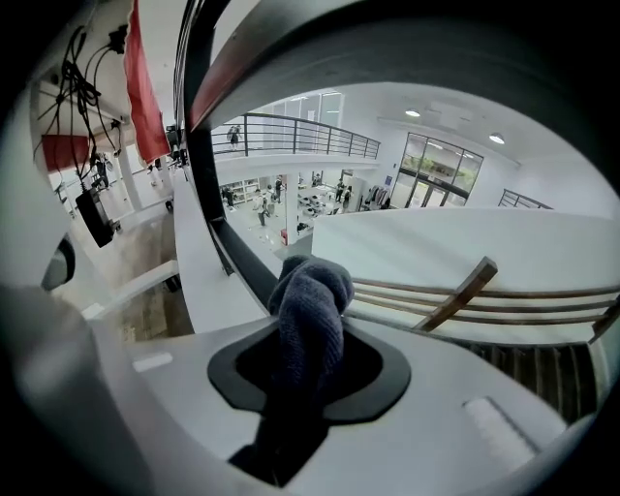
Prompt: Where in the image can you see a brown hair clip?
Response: The camera can't see the brown hair clip from here.

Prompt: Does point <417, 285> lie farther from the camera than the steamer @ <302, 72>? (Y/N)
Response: No steamer in view, so I can't say.

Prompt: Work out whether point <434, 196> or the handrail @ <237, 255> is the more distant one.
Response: point <434, 196>

